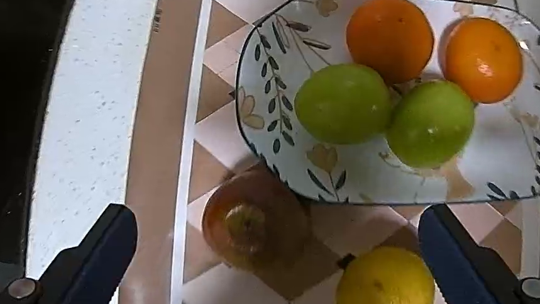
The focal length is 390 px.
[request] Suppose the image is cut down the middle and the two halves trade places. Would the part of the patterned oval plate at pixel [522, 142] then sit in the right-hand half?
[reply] No
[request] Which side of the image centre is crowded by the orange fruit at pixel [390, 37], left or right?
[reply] Right
